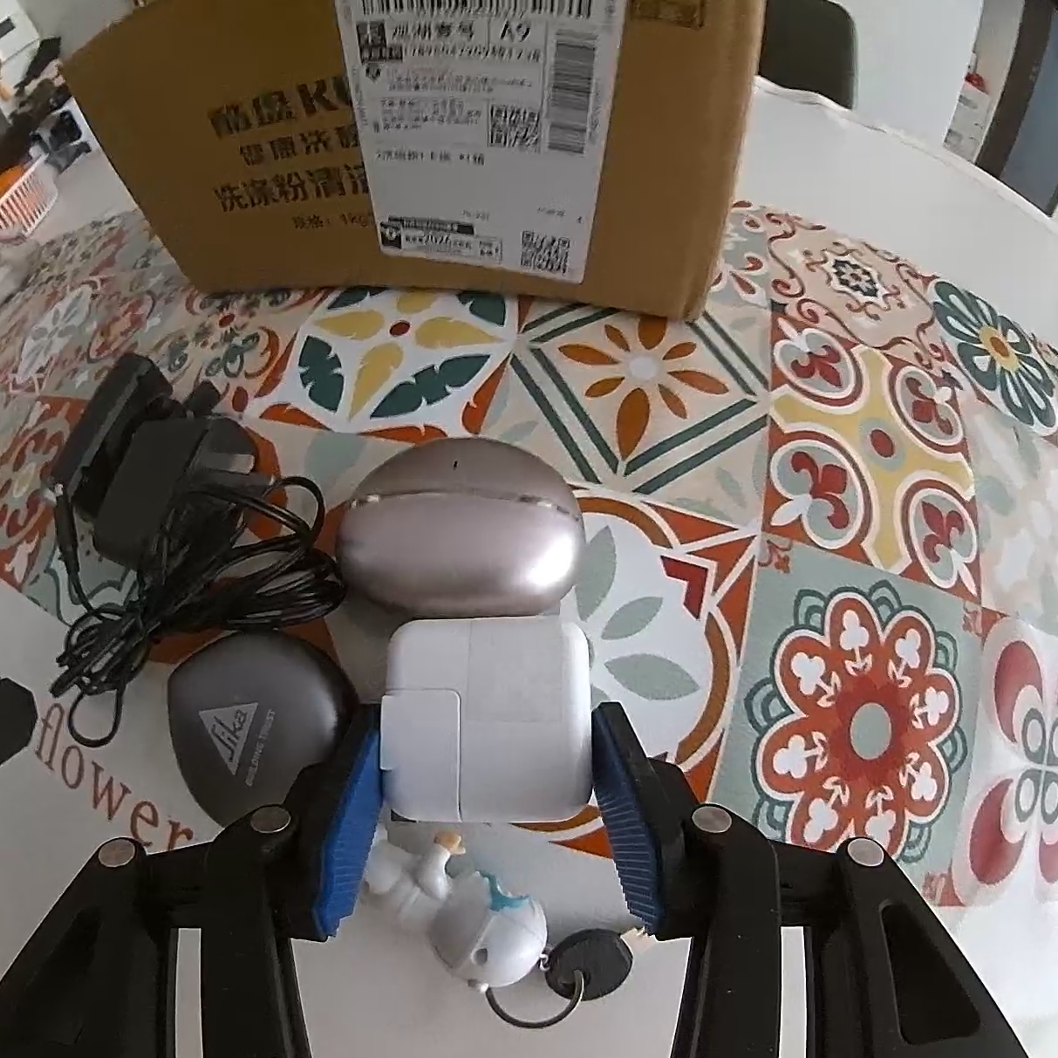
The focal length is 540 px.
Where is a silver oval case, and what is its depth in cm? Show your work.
Location: (460, 538)
Edges: (337, 531), (583, 524)
Size in pixels = √((583 − 337)² + (531 − 524)²) = 246 px
Actual size ≈ 6.1 cm
Distance from the camera = focal length × actual size ÷ size in pixels = 540 × 6.1 ÷ 246 = 13.4 cm
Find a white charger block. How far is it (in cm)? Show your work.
Location: (487, 721)
Edges: (380, 726), (591, 715)
Size in pixels = √((591 − 380)² + (726 − 715)²) = 211 px
Actual size ≈ 4.3 cm
Distance from the camera = focal length × actual size ÷ size in pixels = 540 × 4.3 ÷ 211 = 11.0 cm
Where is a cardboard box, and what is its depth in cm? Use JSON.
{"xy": [430, 128], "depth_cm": 11.2}
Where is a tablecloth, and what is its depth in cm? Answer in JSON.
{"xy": [875, 468], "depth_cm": 14.6}
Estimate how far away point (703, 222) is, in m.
0.124
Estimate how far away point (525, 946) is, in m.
0.097
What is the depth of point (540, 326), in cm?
17.8
